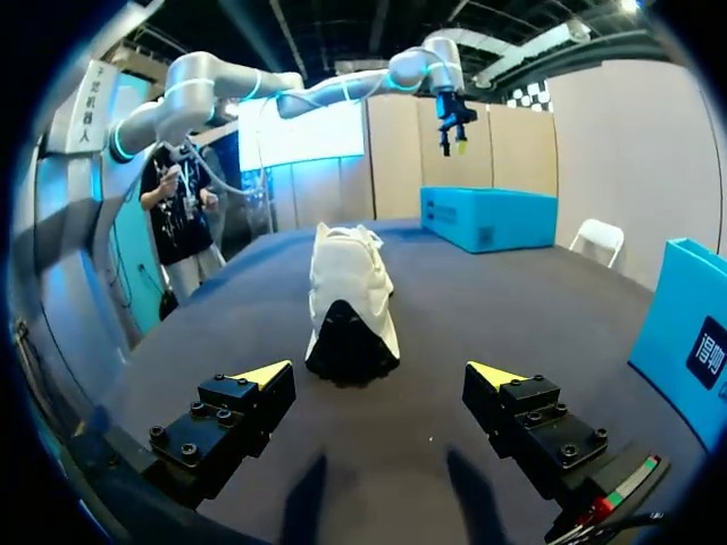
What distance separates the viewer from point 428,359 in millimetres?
224

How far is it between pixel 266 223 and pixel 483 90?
13.906 ft

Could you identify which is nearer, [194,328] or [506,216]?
[194,328]

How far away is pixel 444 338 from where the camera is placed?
0.251 meters

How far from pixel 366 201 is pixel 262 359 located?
1.908 metres

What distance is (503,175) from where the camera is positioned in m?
2.192

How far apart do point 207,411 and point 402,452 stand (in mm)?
128

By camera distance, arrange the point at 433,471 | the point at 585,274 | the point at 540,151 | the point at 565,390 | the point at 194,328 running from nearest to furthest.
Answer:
the point at 433,471, the point at 565,390, the point at 194,328, the point at 585,274, the point at 540,151

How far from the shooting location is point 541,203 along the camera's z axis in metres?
0.498

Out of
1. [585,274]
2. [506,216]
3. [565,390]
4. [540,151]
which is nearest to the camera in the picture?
[565,390]

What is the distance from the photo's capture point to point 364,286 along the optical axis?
0.603ft

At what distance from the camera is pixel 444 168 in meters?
2.236

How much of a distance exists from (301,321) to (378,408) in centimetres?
17.1

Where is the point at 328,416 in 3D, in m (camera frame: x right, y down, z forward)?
(-0.041, 0.109, 0.166)

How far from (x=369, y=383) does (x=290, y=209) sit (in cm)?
213.7

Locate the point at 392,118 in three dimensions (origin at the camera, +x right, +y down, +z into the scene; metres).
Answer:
(0.118, -1.473, 1.836)

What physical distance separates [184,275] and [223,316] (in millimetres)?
1009

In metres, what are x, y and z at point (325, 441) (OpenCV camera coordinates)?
(-0.040, 0.119, 0.143)

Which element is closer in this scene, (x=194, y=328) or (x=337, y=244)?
(x=337, y=244)

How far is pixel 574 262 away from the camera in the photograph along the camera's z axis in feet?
1.399

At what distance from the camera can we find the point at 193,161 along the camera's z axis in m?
0.921

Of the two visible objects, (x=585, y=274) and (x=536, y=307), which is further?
(x=585, y=274)

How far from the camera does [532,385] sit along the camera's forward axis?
6.7 cm
